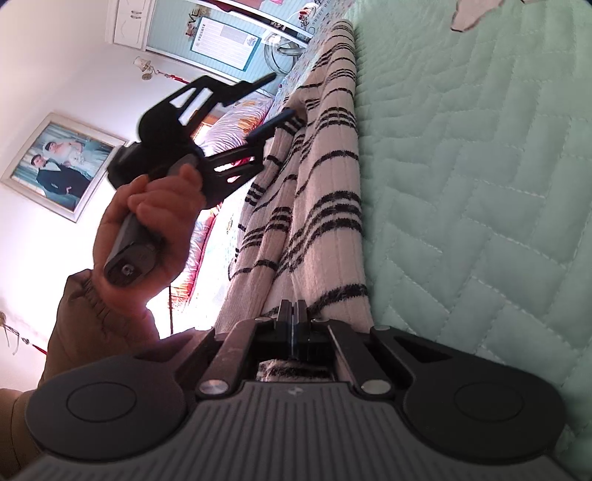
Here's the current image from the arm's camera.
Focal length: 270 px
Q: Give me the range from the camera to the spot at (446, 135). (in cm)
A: I'd estimate 10.6 centimeters.
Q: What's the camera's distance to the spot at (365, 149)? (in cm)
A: Looks like 18.0 centimeters.
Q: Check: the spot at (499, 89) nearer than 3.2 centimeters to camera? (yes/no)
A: no
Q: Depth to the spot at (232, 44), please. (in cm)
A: Approximately 206.3 centimeters.
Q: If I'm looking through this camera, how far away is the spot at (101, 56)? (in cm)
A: About 180.5 centimeters.
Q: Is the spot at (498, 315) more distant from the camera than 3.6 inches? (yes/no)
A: no
